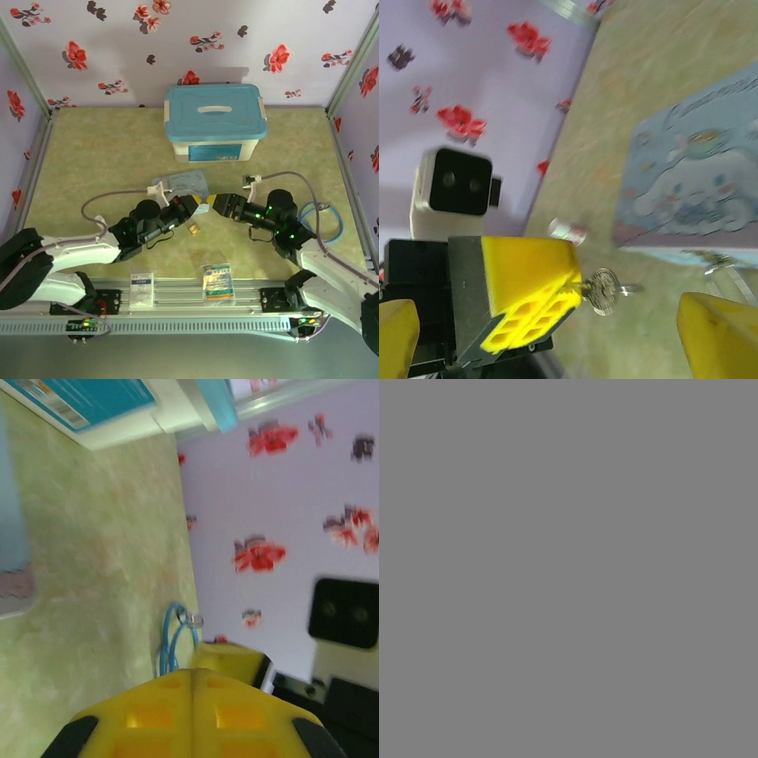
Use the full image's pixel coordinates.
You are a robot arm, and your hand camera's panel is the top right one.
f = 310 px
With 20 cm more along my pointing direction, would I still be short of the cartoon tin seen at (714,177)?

No

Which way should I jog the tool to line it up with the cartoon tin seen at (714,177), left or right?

right

